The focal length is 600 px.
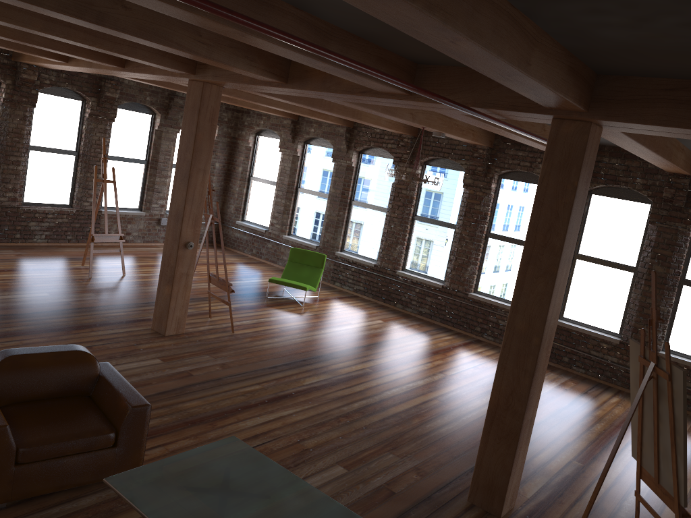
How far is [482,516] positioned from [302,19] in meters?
3.89

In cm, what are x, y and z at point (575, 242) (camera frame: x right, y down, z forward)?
(175, 8, 456)

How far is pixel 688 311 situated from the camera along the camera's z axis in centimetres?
820

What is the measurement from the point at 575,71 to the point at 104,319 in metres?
6.16

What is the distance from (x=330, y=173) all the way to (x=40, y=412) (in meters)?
8.58

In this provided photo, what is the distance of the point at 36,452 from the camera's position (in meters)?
3.75

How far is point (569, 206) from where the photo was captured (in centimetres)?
434

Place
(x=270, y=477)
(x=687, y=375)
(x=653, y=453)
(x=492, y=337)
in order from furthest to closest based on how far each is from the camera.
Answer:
(x=492, y=337) > (x=687, y=375) > (x=653, y=453) > (x=270, y=477)

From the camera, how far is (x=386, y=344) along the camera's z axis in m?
8.63

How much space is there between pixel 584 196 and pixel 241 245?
389 inches

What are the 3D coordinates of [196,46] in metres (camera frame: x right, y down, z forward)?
(-1.25, -1.55, 5.00)

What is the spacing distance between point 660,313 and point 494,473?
1738 mm

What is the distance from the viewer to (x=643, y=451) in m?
4.49

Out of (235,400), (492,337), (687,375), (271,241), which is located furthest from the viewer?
(271,241)

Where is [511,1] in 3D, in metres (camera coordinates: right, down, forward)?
(0.80, -1.11, 2.88)

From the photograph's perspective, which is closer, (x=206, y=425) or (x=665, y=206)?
(x=206, y=425)

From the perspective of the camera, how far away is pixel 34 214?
10540 millimetres

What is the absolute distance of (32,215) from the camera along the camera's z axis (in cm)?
1050

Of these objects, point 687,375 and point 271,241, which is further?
point 271,241

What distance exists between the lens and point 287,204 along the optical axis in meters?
12.7

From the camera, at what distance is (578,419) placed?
705 centimetres

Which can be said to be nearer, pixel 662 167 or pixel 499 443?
pixel 499 443

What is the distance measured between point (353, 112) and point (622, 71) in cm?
554
